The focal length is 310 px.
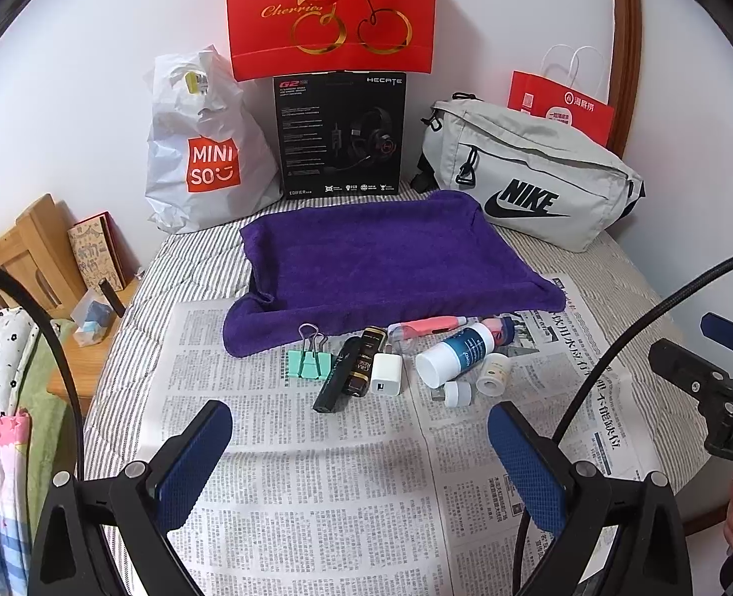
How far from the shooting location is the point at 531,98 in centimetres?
42.5

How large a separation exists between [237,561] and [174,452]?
183 mm

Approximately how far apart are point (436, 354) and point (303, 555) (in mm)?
203

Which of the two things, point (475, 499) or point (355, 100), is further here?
point (355, 100)

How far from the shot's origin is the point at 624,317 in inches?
13.73

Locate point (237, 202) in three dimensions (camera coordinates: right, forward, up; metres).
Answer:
(-0.210, 0.459, 0.160)

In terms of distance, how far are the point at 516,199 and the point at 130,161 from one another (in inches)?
31.03

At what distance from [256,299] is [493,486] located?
0.947 feet

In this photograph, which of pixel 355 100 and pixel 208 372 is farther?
pixel 355 100

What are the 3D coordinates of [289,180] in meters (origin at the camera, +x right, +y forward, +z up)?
(-0.136, 0.512, 0.212)

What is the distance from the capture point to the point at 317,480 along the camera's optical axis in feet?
0.686

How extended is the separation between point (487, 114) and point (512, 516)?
0.529m

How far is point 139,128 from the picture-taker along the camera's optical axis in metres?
0.447

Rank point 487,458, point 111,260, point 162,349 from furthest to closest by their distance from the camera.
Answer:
1. point 111,260
2. point 162,349
3. point 487,458

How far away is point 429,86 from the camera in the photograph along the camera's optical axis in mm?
486

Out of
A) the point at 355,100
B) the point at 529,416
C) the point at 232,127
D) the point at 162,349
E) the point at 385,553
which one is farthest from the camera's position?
the point at 355,100

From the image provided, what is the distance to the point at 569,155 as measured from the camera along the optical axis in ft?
1.251

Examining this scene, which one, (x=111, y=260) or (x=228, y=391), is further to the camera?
(x=111, y=260)

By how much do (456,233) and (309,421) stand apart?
34.7cm

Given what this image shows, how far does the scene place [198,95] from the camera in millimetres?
286

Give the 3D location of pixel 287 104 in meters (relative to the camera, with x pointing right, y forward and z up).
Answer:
(-0.124, 0.411, 0.312)

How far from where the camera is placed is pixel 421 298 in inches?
12.24

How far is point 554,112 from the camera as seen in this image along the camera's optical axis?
431 millimetres
